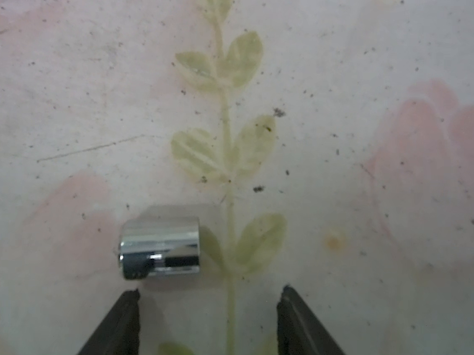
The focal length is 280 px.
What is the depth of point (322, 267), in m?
0.102
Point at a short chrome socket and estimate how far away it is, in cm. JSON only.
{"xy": [159, 248], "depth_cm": 9.6}
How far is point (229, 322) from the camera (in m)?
0.099
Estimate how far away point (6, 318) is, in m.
0.098
